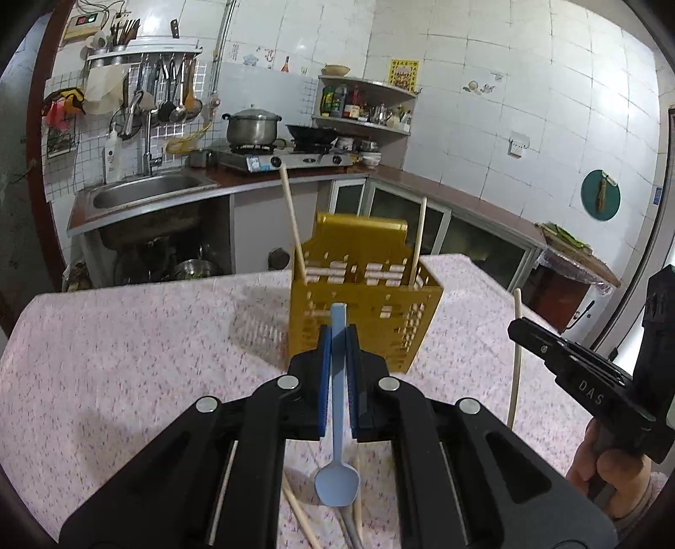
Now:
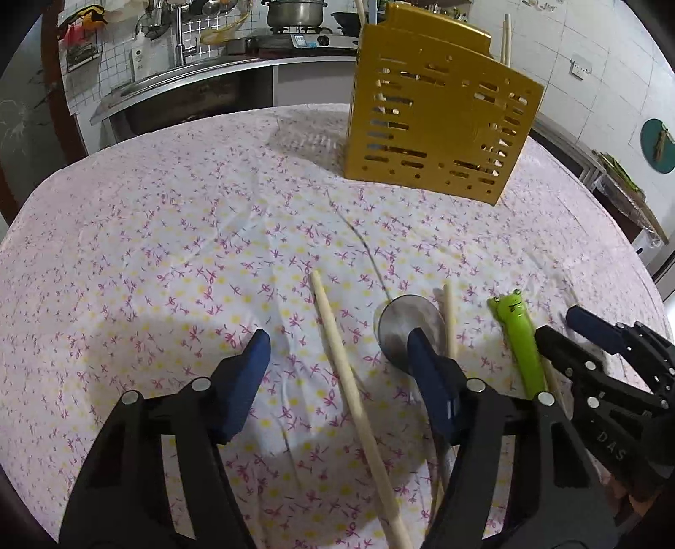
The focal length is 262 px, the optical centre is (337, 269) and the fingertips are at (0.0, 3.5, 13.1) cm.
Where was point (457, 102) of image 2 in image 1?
[368, 321]
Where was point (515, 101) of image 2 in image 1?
[417, 309]
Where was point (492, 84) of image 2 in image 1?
[395, 304]
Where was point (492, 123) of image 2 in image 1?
[397, 328]
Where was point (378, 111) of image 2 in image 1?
[309, 323]
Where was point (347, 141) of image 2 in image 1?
[288, 336]
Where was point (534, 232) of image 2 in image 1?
[438, 390]
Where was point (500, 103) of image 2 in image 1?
[403, 315]
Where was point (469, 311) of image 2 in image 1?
[372, 467]
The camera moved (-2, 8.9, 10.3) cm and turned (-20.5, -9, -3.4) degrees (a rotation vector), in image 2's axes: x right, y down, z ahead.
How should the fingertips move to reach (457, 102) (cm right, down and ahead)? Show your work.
Match in image 1: (368, 321)
Lens distortion: too large to triangulate
Depth by eye: about 14.9 cm
Right of the camera: about 8.9 cm
Down from the camera: about -12.3 cm
Offset = (right, down, depth) - fingertips = (8.9, -12.3, 14.9) - (0.0, 3.5, 13.1) = (8.9, -15.8, 1.8) cm
Would the fingertips close on that exact spot? no
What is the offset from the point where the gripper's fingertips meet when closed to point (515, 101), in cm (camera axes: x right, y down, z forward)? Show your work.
Match in image 1: (417, 309)
Lens distortion: too large to triangulate
Depth by eye: about 13.6 cm
Right of the camera: about 14.0 cm
Down from the camera: about -13.2 cm
Offset = (right, down, depth) - fingertips = (14.0, -13.2, 13.6) - (0.0, 3.5, 13.1) = (14.0, -16.7, 0.5) cm
Would the fingertips close on that exact spot? no
